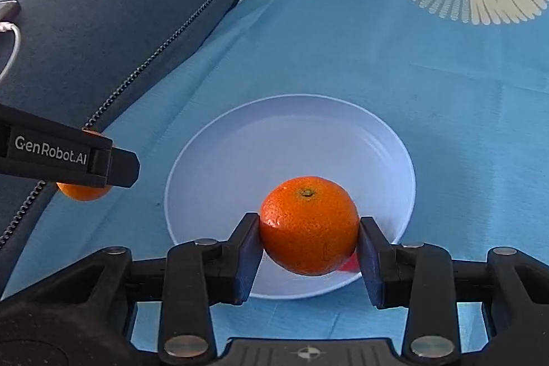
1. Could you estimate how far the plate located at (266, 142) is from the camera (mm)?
Approximately 371 mm.
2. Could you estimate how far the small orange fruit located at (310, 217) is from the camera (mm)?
Approximately 127 mm.
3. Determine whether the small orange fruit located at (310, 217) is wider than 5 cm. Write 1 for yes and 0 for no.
0
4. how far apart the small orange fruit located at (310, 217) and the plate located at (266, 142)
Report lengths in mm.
Approximately 247 mm.
